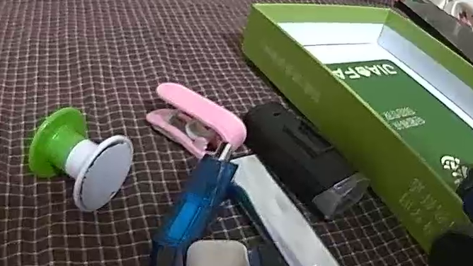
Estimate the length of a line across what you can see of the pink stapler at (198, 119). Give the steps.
Real size ≈ 2.5 cm
Edge pixels: (183, 146), (209, 100)
Size in the image = sqrt((209 - 183)^2 + (146 - 100)^2) = 53 px
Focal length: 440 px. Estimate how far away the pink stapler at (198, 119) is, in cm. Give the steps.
Distance = focal length * real size / size in the image = 440 * 2.5 / 53 = 20.8 cm
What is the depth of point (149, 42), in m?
0.289
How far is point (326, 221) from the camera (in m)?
0.192
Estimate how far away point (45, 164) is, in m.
0.171
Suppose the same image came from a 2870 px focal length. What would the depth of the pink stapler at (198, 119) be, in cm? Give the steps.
Distance = focal length * real size / size in the image = 2870 * 2.5 / 53 = 135.4 cm
